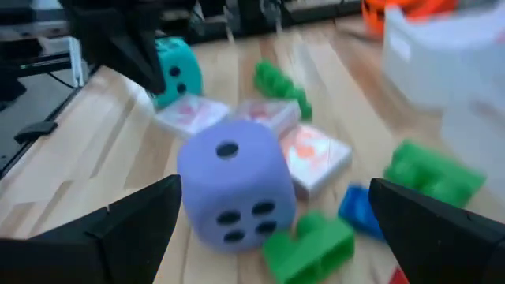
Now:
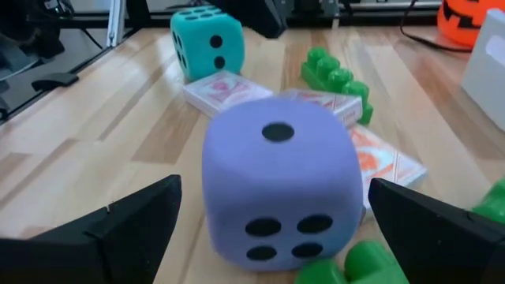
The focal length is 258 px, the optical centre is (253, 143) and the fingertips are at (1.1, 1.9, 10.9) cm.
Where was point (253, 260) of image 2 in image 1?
[230, 243]
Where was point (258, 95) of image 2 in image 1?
[218, 112]
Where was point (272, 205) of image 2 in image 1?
[232, 201]
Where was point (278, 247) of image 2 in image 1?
[244, 229]
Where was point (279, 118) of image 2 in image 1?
[228, 138]
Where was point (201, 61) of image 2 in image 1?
[166, 90]
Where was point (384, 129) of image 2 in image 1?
[324, 120]
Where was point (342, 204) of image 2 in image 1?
[278, 191]
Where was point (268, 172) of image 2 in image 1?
[223, 180]
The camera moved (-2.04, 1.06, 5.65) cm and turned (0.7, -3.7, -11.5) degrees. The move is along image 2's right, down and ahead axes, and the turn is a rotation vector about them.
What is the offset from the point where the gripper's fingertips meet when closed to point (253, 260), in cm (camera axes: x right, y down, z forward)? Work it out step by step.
Same point in image 1: (230, 243)
Lens distortion: small
Corrected for the turn = (230, 243) rotated by (-0.7, 3.7, 11.5) degrees = (227, 241)
Shift in x = 227 - 253 = -26 px
Pixels from centre = 227 - 253 = -26 px
Depth = (focal length * move right - pixels from centre * move ahead) / shift = (258 * (-2.04) - (-26) * 5.65) / (-26) = (-526.32 - (-146.9)) / (-26) = -379.42 / (-26) = 14.6 cm
Right of the camera = (x - centre x) * depth / focal length = (253 - 253) * 14.6 / 258 = 0.0 cm
Down from the camera = (y - centre y) * depth / focal length = (260 - 143) * 14.6 / 258 = 6.6 cm
Offset = (right, down, depth) - fingertips = (0.0, 6.6, 14.6) - (1.1, 1.9, 10.9) = (-1.1, 4.7, 3.7) cm
Is that point where the fingertips would close? no
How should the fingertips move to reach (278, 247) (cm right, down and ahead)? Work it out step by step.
Same point in image 1: (244, 229)
Lens distortion: small
Corrected for the turn = (244, 229) rotated by (-0.7, 3.7, 11.5) degrees = (243, 230)
Shift in x = 243 - 278 = -35 px
Pixels from centre = 243 - 253 = -10 px
Depth = (focal length * move right - pixels from centre * move ahead) / shift = (258 * (-2.04) - (-10) * 5.65) / (-35) = (-526.32 - (-56.5)) / (-35) = -469.82 / (-35) = 13.4 cm
Right of the camera = (x - centre x) * depth / focal length = (278 - 253) * 13.4 / 258 = 1.3 cm
Down from the camera = (y - centre y) * depth / focal length = (247 - 143) * 13.4 / 258 = 5.4 cm
Offset = (right, down, depth) - fingertips = (1.3, 5.4, 13.4) - (1.1, 1.9, 10.9) = (0.2, 3.5, 2.5) cm
Is that point where the fingertips would close? no
